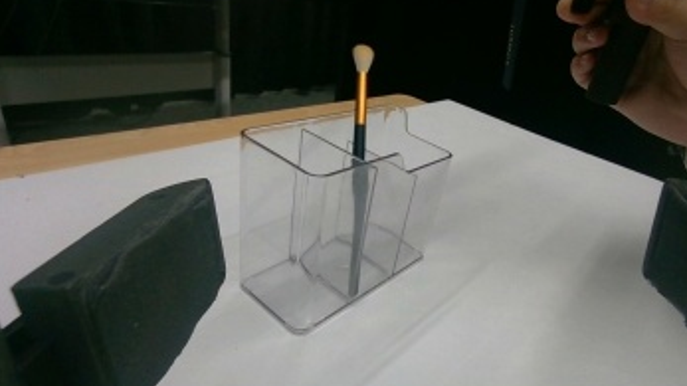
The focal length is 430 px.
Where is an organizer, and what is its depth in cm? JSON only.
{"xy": [337, 210], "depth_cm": 21.6}
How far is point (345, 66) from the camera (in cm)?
161.4
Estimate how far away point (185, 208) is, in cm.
7.4
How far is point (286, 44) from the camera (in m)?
2.52
